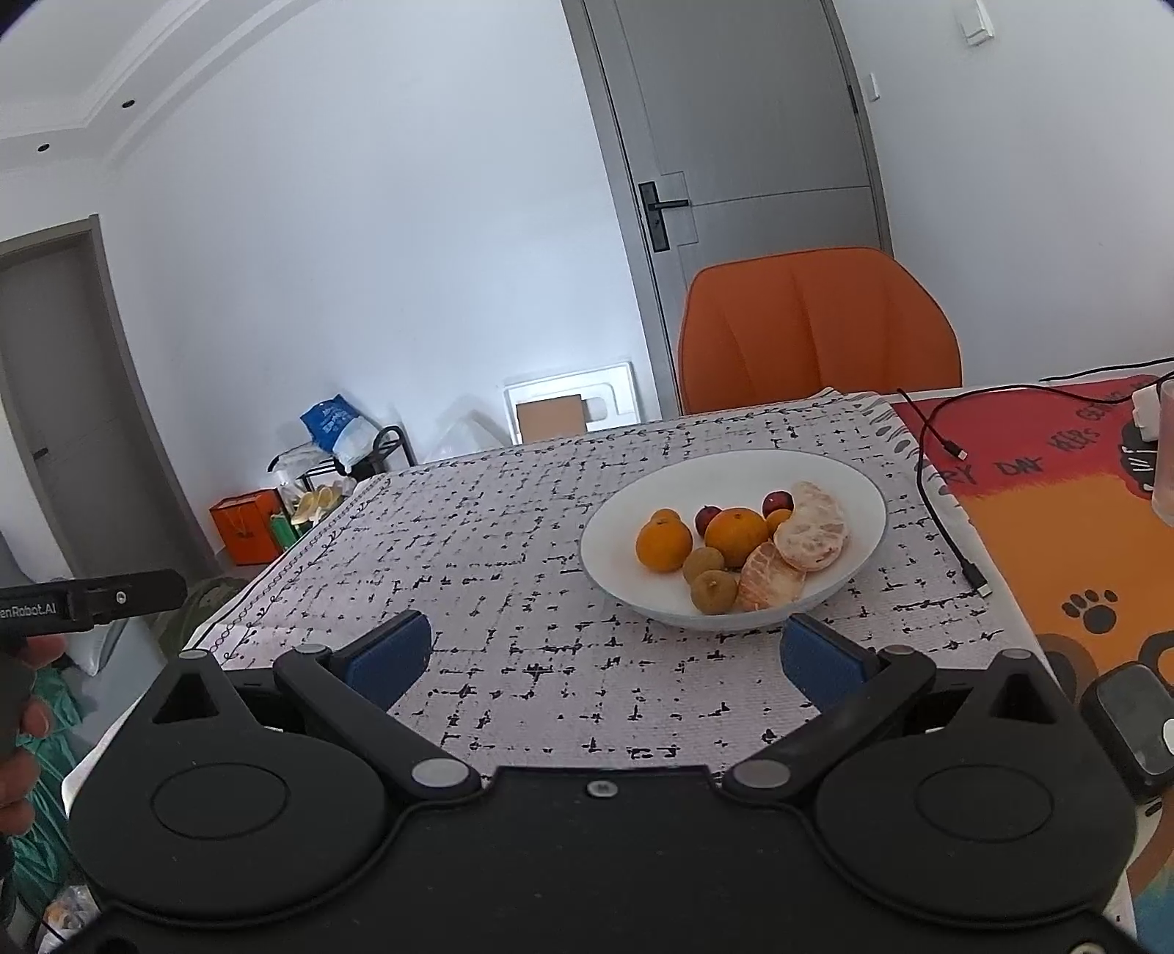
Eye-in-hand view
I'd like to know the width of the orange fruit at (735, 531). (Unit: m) 0.035 m
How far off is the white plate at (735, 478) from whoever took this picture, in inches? 16.7 in
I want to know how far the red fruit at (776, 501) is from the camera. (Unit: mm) 375 mm
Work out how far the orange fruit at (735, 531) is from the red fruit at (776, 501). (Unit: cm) 5.5 cm
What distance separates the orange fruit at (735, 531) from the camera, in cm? 33.9 cm
